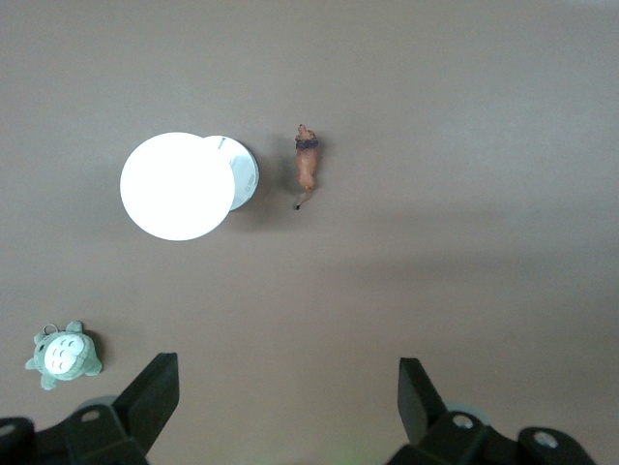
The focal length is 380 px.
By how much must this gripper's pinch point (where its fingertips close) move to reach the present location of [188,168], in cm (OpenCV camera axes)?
(-12.2, -13.5, 23.5)

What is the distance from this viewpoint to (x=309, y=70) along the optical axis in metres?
0.593

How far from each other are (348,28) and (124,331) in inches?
24.78

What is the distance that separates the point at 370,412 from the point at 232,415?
0.253 m

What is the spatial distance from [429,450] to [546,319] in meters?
0.710

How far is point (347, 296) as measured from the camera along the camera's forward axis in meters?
0.652

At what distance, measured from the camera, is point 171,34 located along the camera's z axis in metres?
0.578

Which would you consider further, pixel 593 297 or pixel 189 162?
pixel 593 297

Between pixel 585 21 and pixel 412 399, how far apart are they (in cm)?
73.1

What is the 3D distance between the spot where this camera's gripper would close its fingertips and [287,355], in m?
0.523

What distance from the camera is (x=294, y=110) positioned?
602mm

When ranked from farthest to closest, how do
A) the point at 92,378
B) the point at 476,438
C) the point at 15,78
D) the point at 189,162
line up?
the point at 92,378, the point at 15,78, the point at 189,162, the point at 476,438

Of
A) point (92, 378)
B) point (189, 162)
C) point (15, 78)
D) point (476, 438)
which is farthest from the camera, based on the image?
point (92, 378)

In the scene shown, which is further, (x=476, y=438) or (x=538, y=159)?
(x=538, y=159)

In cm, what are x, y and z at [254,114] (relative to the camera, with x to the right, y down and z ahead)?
(-9.3, -19.5, 60.1)

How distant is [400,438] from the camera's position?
697 millimetres

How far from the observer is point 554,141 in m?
0.621

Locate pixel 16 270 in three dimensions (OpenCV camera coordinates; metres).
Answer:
(-0.500, 0.058, 0.628)

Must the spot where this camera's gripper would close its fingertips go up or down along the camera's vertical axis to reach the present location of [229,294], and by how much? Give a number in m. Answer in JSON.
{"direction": "down", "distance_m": 0.038}

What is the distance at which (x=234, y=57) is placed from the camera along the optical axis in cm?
58.6

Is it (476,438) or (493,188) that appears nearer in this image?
(476,438)

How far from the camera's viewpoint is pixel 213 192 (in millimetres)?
402

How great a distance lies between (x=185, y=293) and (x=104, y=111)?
0.320 meters

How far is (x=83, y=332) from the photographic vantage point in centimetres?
65.1

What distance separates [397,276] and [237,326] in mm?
293

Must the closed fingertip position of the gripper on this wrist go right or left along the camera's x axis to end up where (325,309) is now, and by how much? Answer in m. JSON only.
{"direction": "right", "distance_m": 0.033}

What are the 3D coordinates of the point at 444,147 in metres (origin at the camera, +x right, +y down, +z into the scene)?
(0.218, -0.147, 0.618)
